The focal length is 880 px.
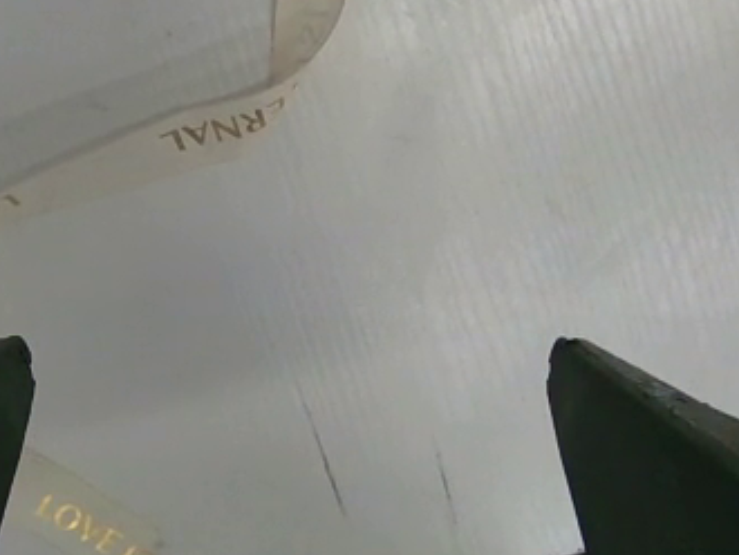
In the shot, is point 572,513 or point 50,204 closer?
point 50,204

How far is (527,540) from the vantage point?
13.71 inches

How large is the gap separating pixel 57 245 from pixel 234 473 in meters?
0.108

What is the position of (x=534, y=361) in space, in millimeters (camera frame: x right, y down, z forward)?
(59, 30, 327)

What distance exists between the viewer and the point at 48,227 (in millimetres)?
300

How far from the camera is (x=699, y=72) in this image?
0.989ft

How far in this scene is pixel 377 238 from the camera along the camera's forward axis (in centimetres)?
31.0

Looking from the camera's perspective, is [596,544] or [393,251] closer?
[596,544]

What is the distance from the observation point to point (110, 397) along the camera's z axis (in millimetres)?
320

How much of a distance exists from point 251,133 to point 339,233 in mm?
47

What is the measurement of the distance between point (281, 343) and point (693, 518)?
0.229 meters

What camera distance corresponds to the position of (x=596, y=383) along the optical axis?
13.0cm

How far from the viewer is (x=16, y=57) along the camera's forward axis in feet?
0.934

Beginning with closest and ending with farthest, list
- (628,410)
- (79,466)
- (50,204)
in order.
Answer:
(628,410) → (50,204) → (79,466)

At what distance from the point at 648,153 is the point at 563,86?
0.038 m

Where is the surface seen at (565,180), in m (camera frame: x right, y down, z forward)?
(0.067, -0.034, 0.309)

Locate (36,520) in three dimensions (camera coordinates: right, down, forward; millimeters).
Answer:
(-126, 92, 326)

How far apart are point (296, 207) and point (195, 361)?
6.8 centimetres

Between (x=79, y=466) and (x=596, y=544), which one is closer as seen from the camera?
(x=596, y=544)

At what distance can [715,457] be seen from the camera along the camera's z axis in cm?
9.5

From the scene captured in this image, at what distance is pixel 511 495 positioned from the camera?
1.123ft

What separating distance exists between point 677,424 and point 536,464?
0.791 feet

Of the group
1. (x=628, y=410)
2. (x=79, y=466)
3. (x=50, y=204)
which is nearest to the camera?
(x=628, y=410)
